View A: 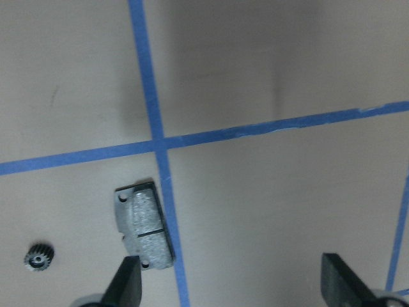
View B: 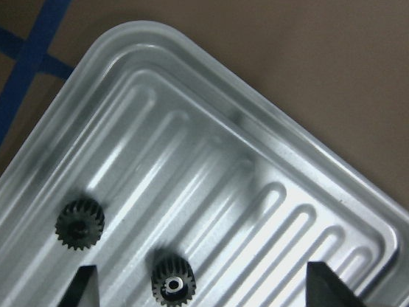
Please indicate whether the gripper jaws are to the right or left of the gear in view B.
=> right
